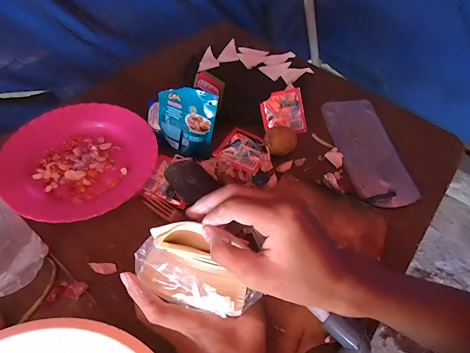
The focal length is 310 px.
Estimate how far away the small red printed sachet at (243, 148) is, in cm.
52.1
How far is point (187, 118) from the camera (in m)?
0.461
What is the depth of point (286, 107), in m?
0.541
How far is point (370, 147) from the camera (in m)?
0.528
